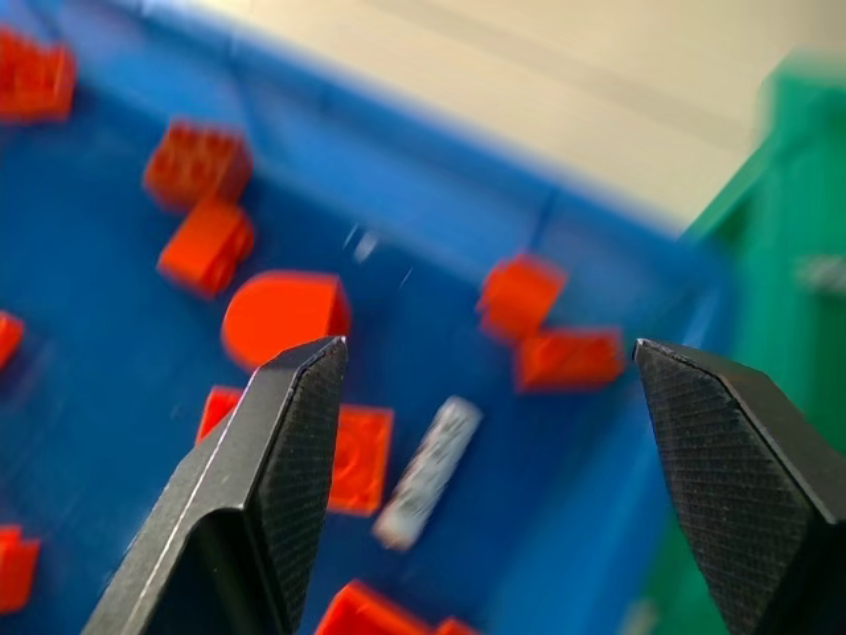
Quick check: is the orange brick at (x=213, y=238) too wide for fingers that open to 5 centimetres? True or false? False
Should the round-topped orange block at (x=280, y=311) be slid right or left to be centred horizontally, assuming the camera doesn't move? Right
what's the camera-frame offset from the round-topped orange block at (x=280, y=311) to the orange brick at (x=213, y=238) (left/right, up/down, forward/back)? Left by 3.2 centimetres, up by 2.8 centimetres, forward by 2.3 centimetres
